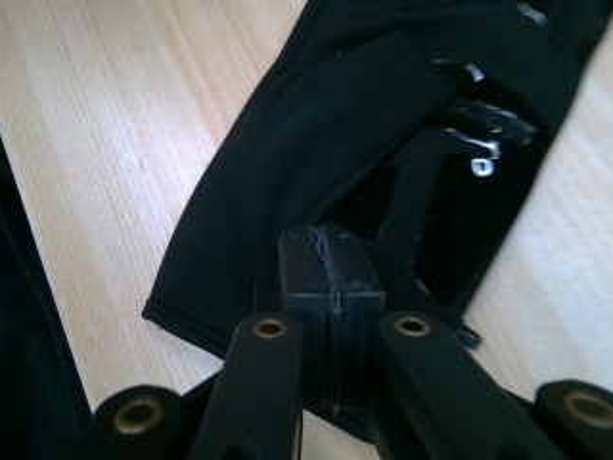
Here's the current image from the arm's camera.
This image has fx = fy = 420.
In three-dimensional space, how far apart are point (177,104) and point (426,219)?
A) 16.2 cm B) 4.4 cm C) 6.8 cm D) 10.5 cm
D
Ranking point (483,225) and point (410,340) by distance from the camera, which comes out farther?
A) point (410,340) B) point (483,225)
B
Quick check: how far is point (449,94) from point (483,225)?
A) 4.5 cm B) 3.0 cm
A
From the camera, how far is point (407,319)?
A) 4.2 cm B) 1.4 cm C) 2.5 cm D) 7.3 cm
D
